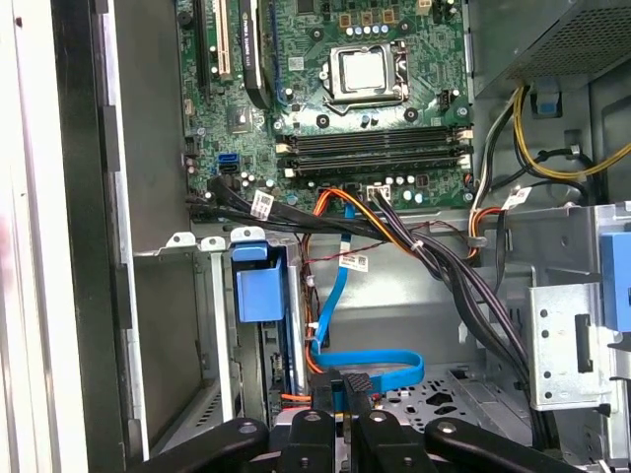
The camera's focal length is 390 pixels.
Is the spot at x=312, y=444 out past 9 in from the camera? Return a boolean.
False
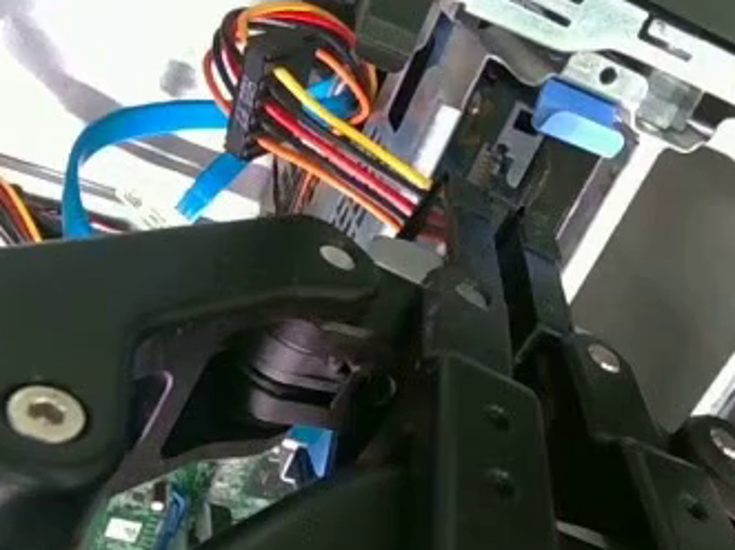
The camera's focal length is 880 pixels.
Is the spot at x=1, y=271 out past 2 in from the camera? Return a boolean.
True
